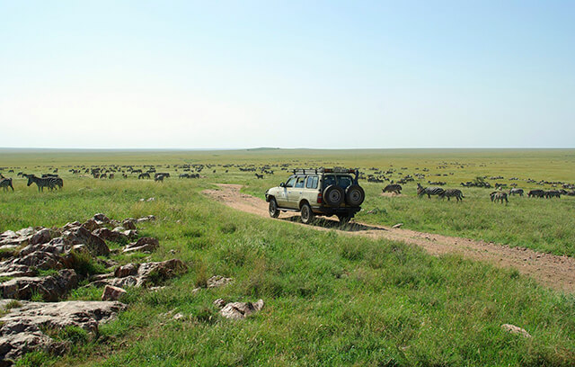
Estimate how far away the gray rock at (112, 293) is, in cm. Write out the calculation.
Edge pixels: (102, 293), (126, 293)
Actual size: about 37.4 cm
Apparent size = 126 - 102 = 24 px
Focal length: about 380 px
Distance = focal length * actual size / apparent size = 380 * 37.4 / 24 = 592.2 cm
